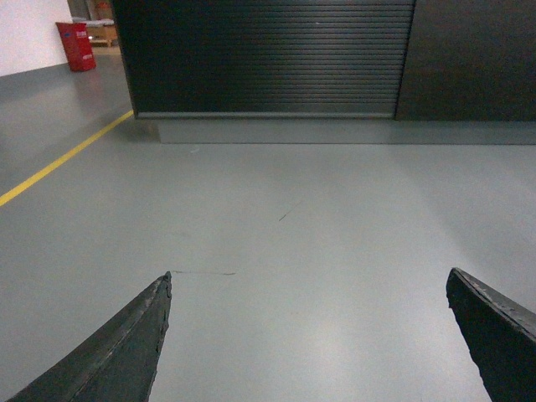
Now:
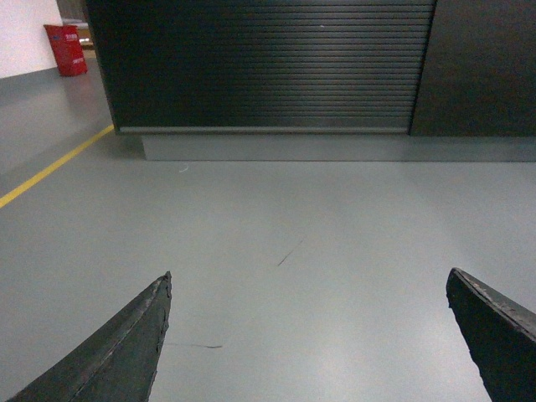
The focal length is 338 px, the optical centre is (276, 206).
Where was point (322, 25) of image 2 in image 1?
[316, 22]
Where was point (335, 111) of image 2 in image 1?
[329, 98]
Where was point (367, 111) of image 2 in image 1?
[357, 98]
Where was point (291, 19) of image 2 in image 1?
[290, 16]
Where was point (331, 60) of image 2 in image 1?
[325, 53]
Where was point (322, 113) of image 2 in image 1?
[318, 100]
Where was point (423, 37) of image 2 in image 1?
[405, 33]
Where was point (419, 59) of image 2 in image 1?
[401, 52]
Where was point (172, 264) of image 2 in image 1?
[189, 222]
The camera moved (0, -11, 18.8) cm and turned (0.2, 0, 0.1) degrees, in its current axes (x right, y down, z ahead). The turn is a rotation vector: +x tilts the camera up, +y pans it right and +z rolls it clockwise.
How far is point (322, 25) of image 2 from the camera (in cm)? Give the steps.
Match in image 1: (316, 22)
Lens distortion: small
Corrected for the turn = (316, 22) rotated by (-0.2, 0, -0.1) degrees = (316, 23)
Parallax in x = 316 - 322 = -6 px, too small to triangulate
Depth by eye ~ 129.8 cm
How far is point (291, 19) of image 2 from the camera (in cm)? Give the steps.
Match in image 1: (290, 16)
Lens distortion: small
Corrected for the turn = (290, 16) rotated by (-0.2, 0, -0.1) degrees = (290, 18)
Parallax in x = 290 - 291 = -1 px, too small to triangulate
Depth by eye ~ 129.3 cm
